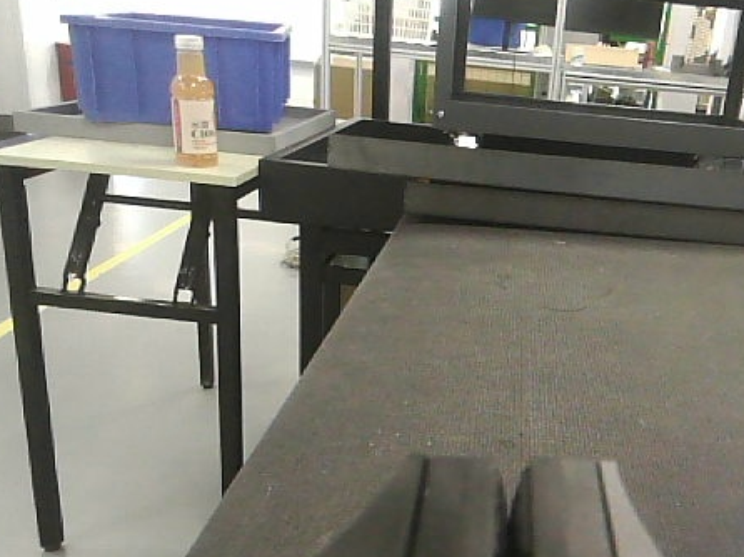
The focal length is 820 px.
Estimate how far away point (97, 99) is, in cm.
132.0
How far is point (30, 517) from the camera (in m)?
1.626
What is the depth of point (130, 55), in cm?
128.5
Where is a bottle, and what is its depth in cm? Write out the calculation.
Location: (192, 100)
Opposite edges: (188, 35), (197, 165)
Size in the image = sqrt((197 - 188)**2 + (165 - 35)**2) = 130 px
True size ~ 18.0 cm
Distance = focal length * true size / size in the image = 820 * 18.0 / 130 = 113.5 cm
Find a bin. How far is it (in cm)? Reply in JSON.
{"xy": [130, 67], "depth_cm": 129.3}
